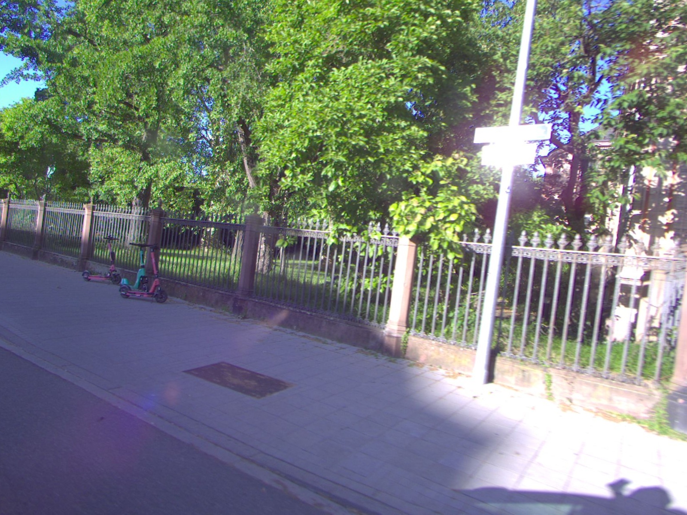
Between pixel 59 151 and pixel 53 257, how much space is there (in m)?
12.0

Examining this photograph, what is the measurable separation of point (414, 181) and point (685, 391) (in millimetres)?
4034

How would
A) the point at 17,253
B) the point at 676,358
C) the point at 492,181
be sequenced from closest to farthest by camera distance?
the point at 676,358 < the point at 492,181 < the point at 17,253

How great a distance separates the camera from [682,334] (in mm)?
4635

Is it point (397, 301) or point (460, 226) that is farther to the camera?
point (397, 301)

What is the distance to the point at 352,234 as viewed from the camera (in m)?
7.42

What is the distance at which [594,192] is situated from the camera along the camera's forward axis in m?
8.05

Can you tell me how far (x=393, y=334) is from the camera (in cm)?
661

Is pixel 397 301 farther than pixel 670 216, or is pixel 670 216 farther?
pixel 670 216

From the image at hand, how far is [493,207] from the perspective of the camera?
11.2 meters

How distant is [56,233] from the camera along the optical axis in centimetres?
1484

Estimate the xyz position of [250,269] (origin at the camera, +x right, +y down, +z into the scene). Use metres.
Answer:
(-1.94, 0.24, 8.82)

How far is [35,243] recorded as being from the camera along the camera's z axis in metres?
15.2

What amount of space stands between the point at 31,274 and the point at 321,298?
327 inches

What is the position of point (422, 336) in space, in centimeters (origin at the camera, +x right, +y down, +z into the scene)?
(122, 117, 651)

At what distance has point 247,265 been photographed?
346 inches

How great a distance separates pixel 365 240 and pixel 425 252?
1.19 metres

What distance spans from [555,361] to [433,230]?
2.33 metres

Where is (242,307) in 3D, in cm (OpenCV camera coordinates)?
(-207, 100, 868)

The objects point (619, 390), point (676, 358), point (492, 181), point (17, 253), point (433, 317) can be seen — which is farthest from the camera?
point (17, 253)

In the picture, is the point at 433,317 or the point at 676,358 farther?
the point at 433,317

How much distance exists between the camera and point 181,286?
10.1 metres

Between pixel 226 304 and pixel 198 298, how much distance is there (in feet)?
3.17
